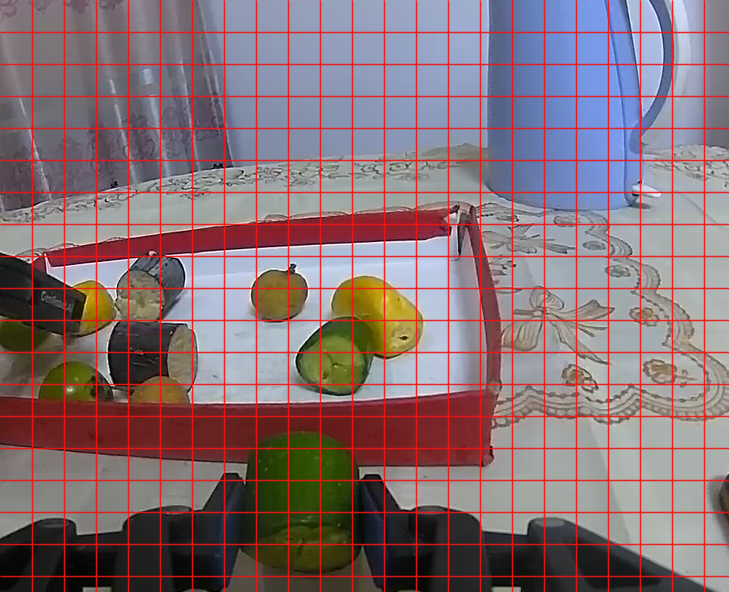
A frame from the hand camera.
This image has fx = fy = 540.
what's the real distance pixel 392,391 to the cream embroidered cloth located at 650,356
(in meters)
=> around 0.134 m
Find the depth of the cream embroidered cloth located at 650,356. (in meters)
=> around 0.252 m
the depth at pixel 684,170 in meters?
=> around 0.564 m
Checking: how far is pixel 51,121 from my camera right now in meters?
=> around 1.005 m
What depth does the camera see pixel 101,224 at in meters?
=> around 0.551 m
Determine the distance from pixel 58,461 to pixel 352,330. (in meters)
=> around 0.147 m
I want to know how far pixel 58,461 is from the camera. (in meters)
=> around 0.214 m
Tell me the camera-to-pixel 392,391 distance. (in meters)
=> around 0.244 m
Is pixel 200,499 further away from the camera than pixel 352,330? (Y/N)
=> N
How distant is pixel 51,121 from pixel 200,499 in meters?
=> around 1.109 m
